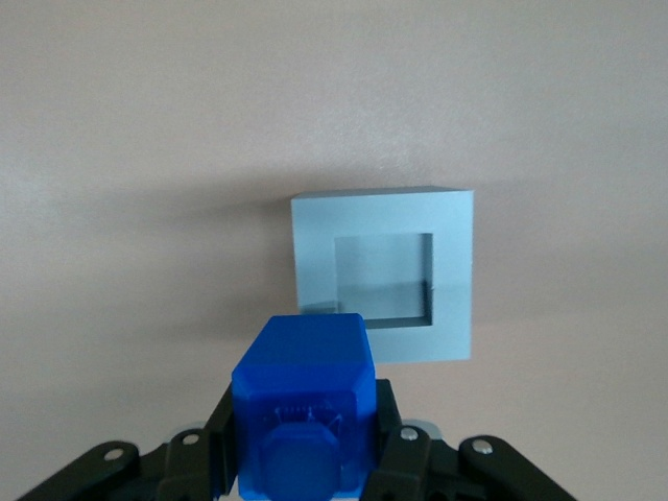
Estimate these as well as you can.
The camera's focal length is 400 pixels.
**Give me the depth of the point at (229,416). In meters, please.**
Depth: 0.121 meters.

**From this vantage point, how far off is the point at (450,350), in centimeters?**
21.4 centimeters from the camera.

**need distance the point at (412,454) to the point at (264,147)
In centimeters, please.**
About 22.0 centimeters apart.

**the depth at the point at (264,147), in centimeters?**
27.0 centimeters, roughly.

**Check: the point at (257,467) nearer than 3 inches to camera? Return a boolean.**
false

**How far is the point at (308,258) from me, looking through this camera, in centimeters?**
Roughly 20.4 centimeters.

